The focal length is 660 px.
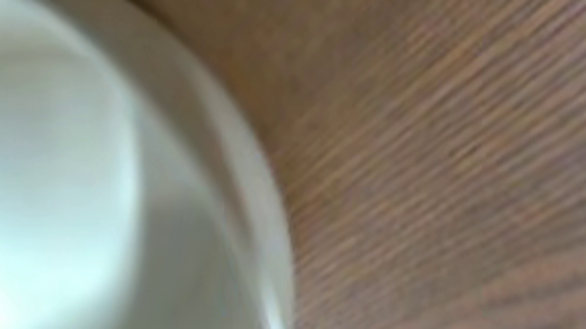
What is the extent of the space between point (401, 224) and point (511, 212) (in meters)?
0.026

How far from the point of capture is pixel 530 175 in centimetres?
16.0

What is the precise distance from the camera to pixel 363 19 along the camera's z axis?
154 millimetres

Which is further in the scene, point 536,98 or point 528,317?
point 528,317

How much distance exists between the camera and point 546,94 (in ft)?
0.500

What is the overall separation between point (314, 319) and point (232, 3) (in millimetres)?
91

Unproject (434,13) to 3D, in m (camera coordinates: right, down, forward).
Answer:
(0.031, -0.034, 0.151)

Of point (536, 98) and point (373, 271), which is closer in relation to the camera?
point (536, 98)

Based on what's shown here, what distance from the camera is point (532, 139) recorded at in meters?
0.157

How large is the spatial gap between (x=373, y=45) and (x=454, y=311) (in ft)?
0.242

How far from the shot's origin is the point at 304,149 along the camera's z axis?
0.170 meters

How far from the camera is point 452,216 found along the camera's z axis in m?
0.169

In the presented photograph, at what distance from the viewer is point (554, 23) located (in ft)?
0.480

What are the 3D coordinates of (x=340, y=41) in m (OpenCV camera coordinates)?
(0.011, -0.029, 0.158)

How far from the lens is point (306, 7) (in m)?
0.156

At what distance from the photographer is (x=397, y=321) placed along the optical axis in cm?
18.4

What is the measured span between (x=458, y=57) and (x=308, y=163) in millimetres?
45

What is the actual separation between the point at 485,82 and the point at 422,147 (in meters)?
0.021

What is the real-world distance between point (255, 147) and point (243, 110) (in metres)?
0.010

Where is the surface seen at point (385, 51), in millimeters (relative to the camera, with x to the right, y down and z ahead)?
(21, -26, 156)
